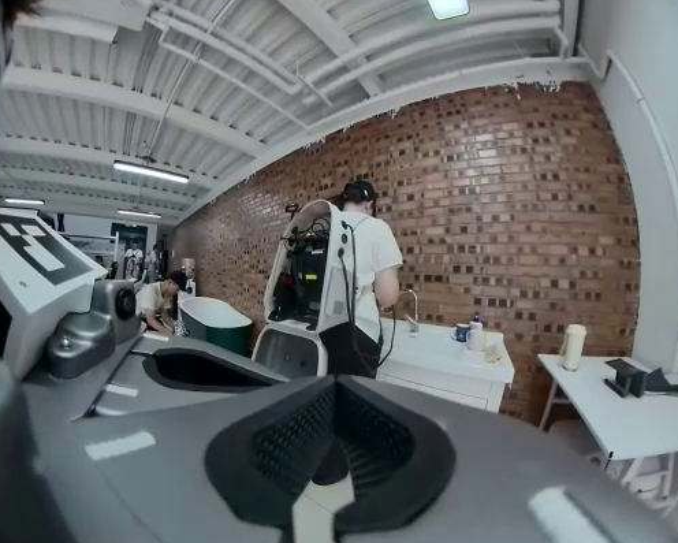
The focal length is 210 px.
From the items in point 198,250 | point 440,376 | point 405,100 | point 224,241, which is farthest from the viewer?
point 198,250

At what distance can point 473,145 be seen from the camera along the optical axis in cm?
107.0

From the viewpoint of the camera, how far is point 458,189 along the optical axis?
3.742ft

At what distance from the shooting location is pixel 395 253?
726 mm

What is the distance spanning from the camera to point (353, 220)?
732 mm

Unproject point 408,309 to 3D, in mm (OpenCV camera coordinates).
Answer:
(458, 254, 1318)

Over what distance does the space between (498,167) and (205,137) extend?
125.02 inches

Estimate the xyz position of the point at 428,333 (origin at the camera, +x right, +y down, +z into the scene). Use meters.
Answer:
(0.555, 0.382, 1.193)

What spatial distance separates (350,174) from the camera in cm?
161.0

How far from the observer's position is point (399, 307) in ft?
4.433

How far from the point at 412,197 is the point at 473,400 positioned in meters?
1.215

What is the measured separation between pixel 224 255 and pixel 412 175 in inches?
107.97

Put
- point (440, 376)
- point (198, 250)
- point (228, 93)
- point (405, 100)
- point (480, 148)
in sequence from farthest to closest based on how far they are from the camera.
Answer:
point (198, 250), point (228, 93), point (405, 100), point (480, 148), point (440, 376)

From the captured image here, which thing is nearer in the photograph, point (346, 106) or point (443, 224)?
point (443, 224)

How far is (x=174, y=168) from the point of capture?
269.6 centimetres

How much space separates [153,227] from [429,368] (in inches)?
220.66

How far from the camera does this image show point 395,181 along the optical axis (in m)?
1.387

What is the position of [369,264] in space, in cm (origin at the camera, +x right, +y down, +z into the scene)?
(10.7, -2.4, 70.9)

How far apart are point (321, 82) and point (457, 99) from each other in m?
1.161

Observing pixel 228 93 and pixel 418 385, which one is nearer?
pixel 418 385

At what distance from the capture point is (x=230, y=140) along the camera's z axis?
210.0cm

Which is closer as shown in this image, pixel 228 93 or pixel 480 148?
pixel 480 148

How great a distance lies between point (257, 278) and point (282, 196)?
3.188 feet
